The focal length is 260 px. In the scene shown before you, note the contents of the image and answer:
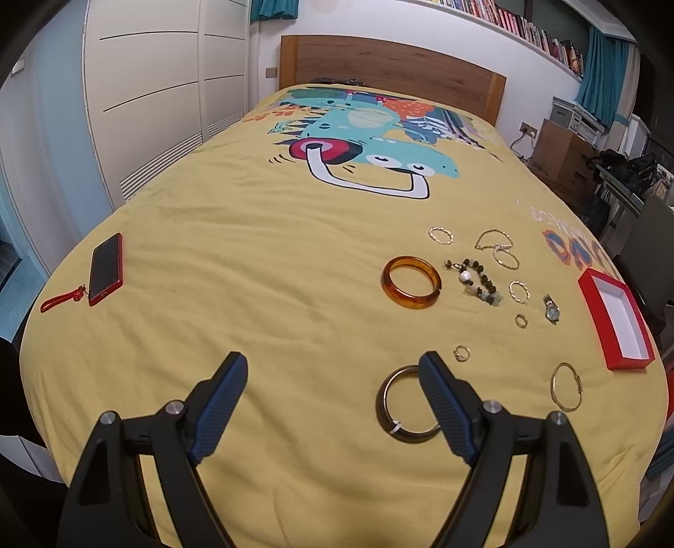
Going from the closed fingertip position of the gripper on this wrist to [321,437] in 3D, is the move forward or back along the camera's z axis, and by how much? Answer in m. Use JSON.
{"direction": "forward", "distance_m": 0.061}

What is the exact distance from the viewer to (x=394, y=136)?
78.0cm

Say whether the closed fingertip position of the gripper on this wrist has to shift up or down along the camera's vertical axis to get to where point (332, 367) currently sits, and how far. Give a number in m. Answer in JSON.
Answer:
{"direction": "down", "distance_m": 0.044}

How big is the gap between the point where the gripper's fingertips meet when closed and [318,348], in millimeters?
123

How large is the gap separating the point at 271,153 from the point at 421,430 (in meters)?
0.643

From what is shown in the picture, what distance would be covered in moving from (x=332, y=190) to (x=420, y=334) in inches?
12.08

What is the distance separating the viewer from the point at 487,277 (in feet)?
1.070

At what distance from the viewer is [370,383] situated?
22.8cm

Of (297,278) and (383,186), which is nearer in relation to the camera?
(297,278)

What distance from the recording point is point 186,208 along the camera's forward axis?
1.333ft

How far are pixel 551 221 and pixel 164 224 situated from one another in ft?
2.954

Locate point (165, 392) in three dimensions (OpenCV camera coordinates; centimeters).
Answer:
(-16.4, 10.5, 19.8)

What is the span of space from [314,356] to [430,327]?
0.432 feet

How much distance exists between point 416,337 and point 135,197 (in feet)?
2.256

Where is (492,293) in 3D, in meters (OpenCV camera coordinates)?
(0.219, 0.012, 0.308)

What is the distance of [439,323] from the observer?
0.902ft

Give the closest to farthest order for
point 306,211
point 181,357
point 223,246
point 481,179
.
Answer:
1. point 181,357
2. point 223,246
3. point 306,211
4. point 481,179

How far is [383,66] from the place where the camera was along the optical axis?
1.239 metres

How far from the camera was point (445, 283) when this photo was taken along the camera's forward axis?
1.036ft

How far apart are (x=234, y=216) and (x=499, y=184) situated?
0.708m

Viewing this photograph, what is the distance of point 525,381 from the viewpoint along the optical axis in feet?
0.727

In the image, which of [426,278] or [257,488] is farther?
[426,278]

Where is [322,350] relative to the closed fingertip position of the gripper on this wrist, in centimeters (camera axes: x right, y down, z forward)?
(-1.1, 3.0, 11.7)

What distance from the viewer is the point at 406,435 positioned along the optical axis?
7.62 inches

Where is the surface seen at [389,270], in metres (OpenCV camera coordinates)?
(0.068, -0.017, 0.313)

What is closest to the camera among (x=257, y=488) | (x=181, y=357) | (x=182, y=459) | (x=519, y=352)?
(x=182, y=459)

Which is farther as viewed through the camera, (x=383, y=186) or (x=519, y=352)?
(x=383, y=186)
